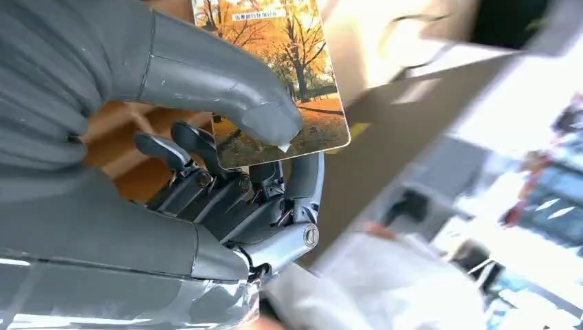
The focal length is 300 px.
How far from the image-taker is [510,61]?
14.03 inches

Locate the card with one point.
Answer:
[302, 69]
